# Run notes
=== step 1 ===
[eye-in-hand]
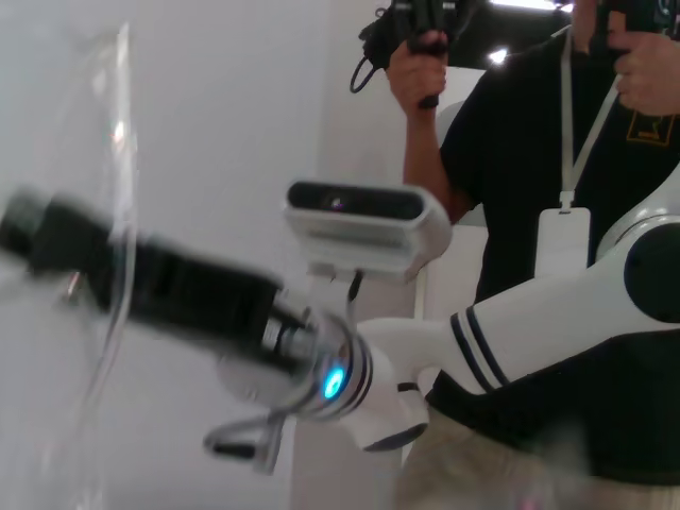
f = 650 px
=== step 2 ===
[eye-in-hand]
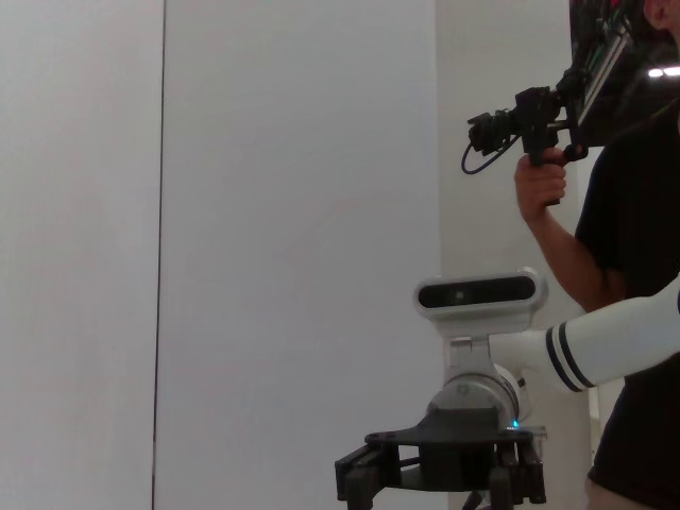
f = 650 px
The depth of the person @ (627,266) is 98.9 cm.
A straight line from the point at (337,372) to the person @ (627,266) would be 48.5 cm long.
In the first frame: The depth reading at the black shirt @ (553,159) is 82.8 cm.
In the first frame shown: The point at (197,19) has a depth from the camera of 69.4 cm.
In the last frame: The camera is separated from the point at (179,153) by 89.6 cm.
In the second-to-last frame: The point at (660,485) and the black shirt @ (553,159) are 40.9 cm apart.
